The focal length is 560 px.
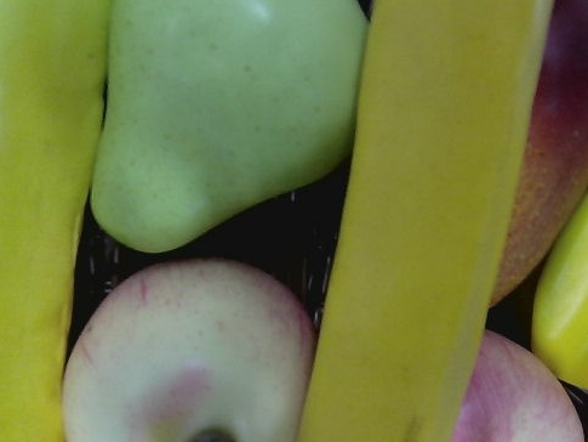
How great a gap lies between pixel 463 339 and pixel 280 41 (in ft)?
0.252

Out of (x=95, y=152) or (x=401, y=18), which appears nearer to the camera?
(x=401, y=18)

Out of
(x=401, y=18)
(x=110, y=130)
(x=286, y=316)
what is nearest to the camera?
(x=401, y=18)

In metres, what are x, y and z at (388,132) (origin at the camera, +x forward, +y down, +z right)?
(0.124, -0.019, 0.021)

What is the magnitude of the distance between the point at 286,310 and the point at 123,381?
0.160 ft

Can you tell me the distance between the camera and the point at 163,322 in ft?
0.494

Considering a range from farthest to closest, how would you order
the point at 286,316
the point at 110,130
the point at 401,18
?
the point at 286,316 → the point at 110,130 → the point at 401,18

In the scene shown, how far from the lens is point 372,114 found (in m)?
0.126

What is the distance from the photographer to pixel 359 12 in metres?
0.132

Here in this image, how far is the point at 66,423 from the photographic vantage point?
159 millimetres

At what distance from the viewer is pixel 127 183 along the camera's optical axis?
0.468 ft

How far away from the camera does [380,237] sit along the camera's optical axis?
128mm

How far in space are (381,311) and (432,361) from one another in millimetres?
16

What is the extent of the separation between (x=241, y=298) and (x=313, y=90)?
0.065 m

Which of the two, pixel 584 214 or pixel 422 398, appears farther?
pixel 584 214

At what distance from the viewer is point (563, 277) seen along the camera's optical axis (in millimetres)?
168

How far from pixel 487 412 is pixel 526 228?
54 mm

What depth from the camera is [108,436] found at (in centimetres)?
14.6

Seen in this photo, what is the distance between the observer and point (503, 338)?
0.598 feet

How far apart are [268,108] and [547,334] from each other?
0.391 ft

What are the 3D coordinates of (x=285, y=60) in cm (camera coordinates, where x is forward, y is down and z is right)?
(12.0, -3.4, -0.2)

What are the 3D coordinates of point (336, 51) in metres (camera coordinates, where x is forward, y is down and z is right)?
(0.124, -0.037, 0.009)

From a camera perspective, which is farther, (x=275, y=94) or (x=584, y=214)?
(x=584, y=214)
